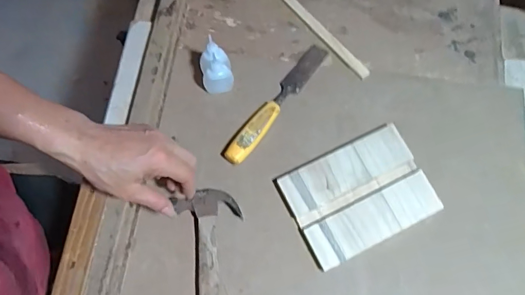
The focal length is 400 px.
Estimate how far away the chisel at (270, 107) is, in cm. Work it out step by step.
Edge pixels: (320, 47), (228, 162)
Actual size ≈ 22.3 cm
Apparent size = sqrt((320 - 228)^2 + (162 - 47)^2) = 147 px
Distance = focal length * actual size / apparent size = 400 * 22.3 / 147 = 60.7 cm
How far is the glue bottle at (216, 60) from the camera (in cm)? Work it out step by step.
Edge pixels: (210, 34), (220, 93)
Actual size ≈ 8.8 cm
Apparent size = sqrt((220 - 210)^2 + (93 - 34)^2) = 60 px
Distance = focal length * actual size / apparent size = 400 * 8.8 / 60 = 58.7 cm
